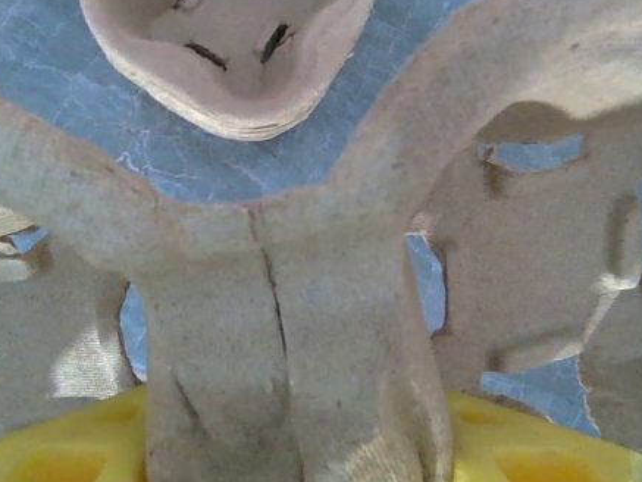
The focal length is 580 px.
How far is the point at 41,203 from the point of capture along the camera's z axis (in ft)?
0.206

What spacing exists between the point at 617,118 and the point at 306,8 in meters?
0.192

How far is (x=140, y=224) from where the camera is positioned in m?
0.065

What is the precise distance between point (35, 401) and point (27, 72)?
0.695 feet

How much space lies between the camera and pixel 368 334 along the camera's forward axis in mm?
68

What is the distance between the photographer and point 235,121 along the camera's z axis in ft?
0.712

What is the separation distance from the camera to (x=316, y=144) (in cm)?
29.0

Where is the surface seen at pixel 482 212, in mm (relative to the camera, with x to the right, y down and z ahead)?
(28, -5, 100)

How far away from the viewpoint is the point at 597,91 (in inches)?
3.27

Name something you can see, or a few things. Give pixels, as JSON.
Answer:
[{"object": "brown pulp cup carrier", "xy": [516, 99]}]

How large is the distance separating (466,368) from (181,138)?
0.682ft

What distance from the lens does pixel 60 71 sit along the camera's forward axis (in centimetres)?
26.8

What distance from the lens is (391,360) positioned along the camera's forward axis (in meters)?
0.068

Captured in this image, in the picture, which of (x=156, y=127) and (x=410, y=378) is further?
(x=156, y=127)

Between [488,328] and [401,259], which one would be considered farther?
[488,328]

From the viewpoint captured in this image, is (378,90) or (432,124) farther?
(378,90)

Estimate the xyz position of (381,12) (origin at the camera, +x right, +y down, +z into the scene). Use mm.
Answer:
(32, -121, 297)
